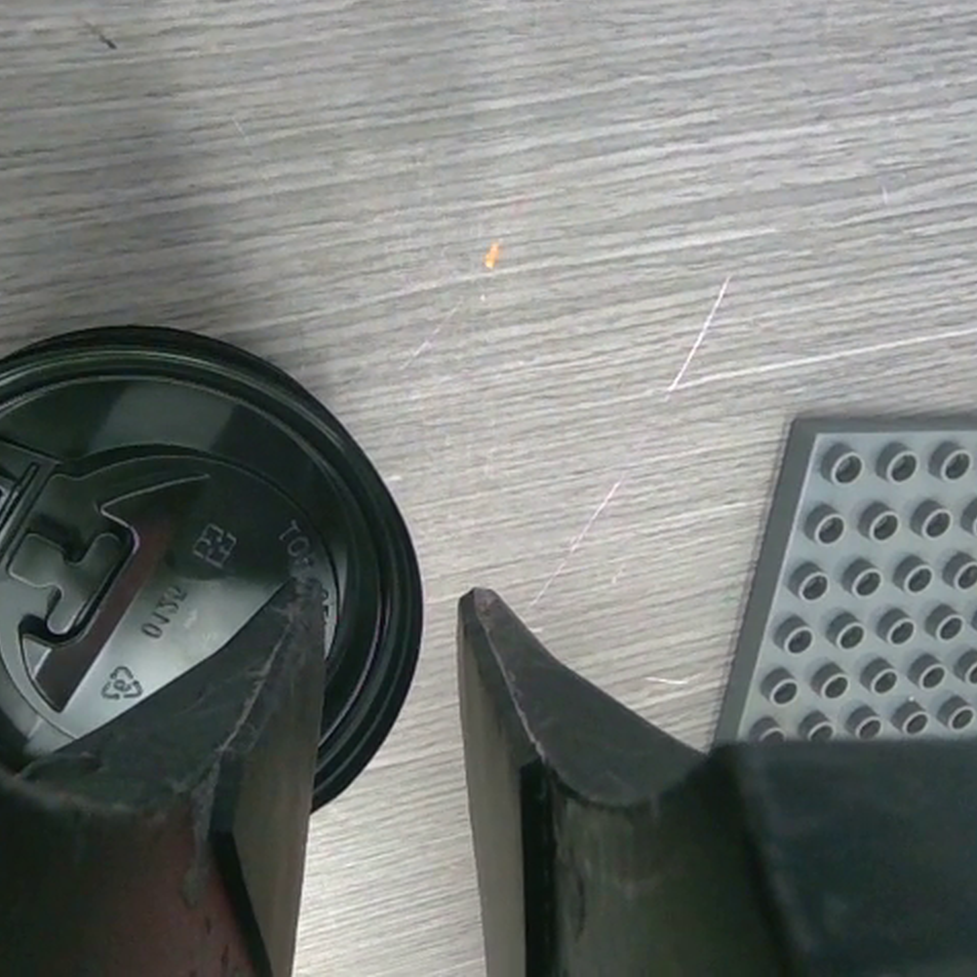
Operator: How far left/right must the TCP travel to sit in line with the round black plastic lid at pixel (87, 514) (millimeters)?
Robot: Close to 49 millimeters left.
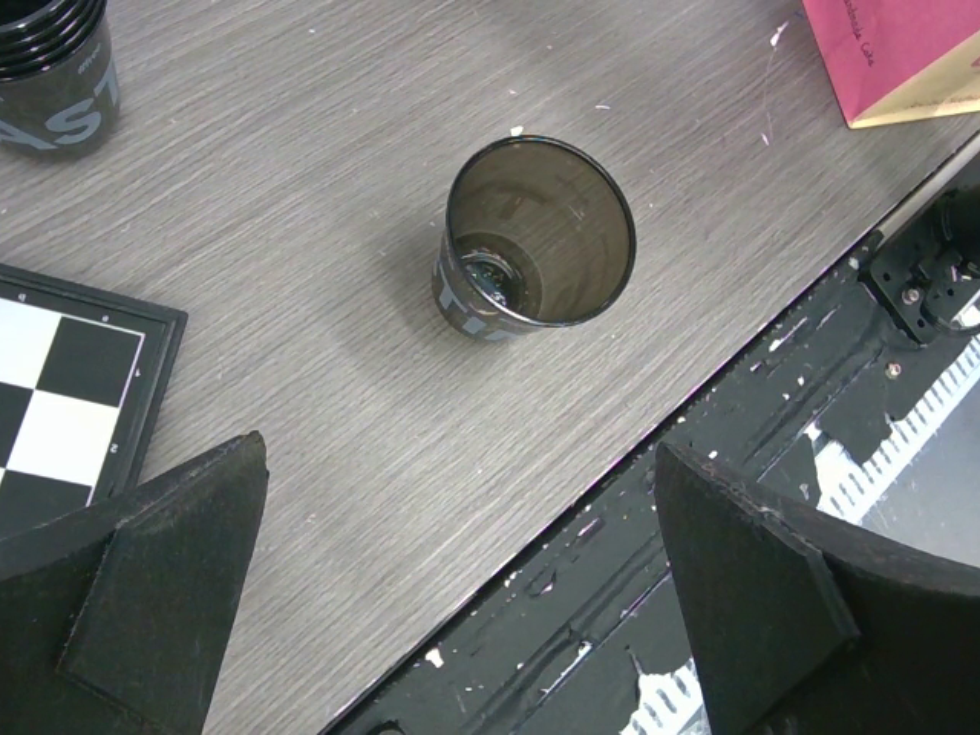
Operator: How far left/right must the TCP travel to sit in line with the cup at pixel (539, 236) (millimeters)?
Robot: Close to 39 millimeters right.
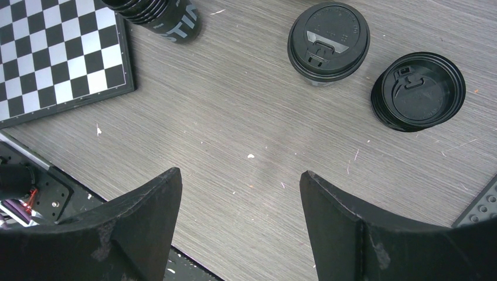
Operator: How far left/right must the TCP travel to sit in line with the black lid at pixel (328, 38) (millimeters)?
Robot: Close to 95 millimeters right.
